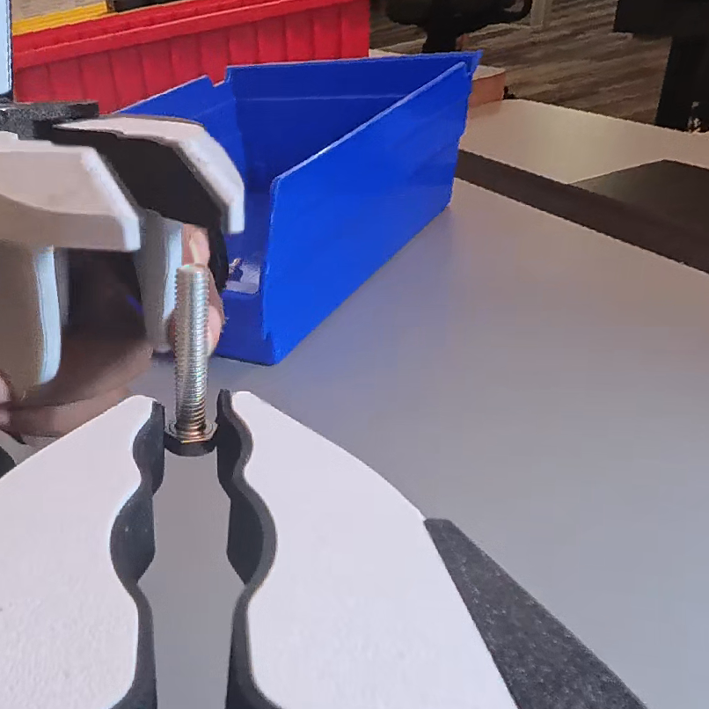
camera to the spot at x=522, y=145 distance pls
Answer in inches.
approximately 28.4 inches

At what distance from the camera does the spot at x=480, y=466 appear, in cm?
approximately 31.3 centimetres

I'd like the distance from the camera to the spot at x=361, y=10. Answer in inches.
approximately 33.3 inches

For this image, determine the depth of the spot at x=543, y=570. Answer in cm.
approximately 26.1 centimetres

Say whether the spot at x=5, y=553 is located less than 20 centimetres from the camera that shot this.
yes

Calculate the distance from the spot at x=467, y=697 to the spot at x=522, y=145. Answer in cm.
approximately 69.6 centimetres

